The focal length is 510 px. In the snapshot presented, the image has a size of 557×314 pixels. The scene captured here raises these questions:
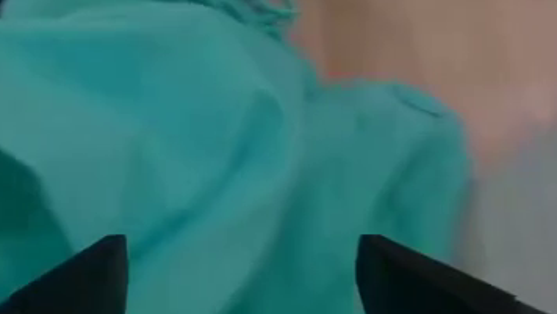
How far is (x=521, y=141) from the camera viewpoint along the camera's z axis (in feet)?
1.443

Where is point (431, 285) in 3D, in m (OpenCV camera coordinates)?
(0.023, 0.020, 0.084)

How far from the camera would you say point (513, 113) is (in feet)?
1.474

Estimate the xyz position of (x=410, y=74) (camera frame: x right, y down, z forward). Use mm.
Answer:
(104, -67, 437)

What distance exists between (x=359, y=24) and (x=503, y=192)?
208 mm

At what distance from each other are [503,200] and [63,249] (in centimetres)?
22.7

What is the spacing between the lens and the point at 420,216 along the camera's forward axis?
279mm

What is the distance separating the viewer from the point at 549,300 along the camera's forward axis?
245 mm

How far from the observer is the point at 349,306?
254mm

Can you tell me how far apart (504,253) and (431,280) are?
0.721 feet

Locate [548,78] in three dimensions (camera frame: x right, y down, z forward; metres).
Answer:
(0.226, -0.066, 0.475)

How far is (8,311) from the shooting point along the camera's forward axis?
0.210 feet

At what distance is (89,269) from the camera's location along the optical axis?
0.081 m

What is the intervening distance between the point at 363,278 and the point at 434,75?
364 millimetres

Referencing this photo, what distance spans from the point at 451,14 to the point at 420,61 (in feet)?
0.213

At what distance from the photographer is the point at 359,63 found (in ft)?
1.404

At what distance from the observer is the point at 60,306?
2.63 inches
